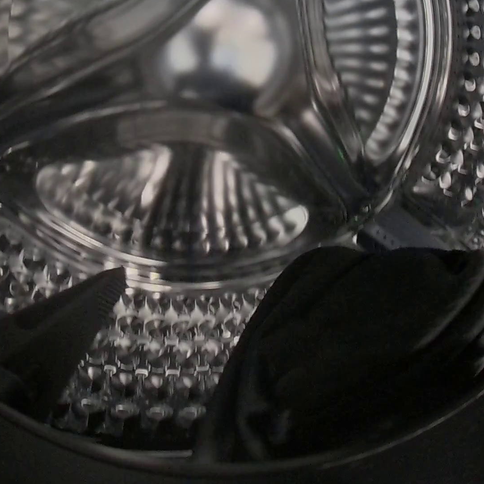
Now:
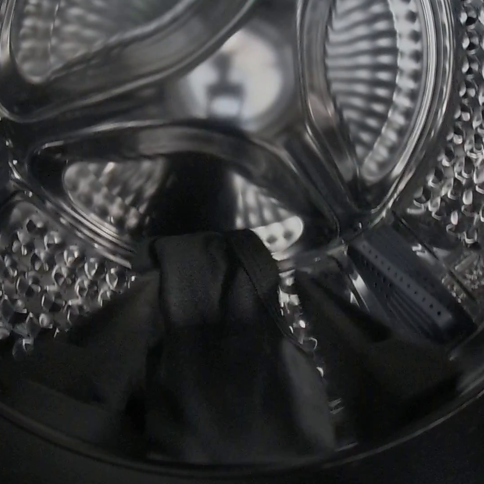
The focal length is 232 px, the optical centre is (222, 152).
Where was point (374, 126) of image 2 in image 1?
[372, 103]
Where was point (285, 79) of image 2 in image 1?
[280, 49]
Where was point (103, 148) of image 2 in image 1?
[76, 145]
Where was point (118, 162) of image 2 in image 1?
[96, 160]
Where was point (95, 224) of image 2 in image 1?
[78, 235]
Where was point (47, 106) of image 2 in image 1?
[10, 103]
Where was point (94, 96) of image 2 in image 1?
[60, 84]
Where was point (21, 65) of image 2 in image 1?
out of view
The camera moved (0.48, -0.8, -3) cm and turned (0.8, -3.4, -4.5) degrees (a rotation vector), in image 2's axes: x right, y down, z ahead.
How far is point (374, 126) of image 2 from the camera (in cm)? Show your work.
In image 1: (372, 103)
Lens distortion: too large to triangulate
Depth by eye ≈ 23.7 cm
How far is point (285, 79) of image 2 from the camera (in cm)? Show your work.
In image 1: (280, 49)
Lens distortion: too large to triangulate
Depth by eye ≈ 17.8 cm
